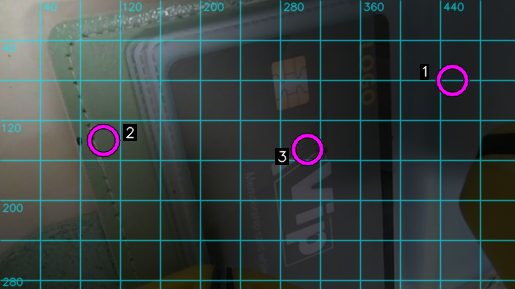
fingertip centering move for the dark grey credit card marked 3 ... 0.8 in right, 1.1 in up
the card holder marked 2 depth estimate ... 3.2 in
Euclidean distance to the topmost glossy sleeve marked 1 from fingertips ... 3.1 in
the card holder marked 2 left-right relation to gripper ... left
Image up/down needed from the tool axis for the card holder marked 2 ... up
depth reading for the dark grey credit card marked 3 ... 3.8 in
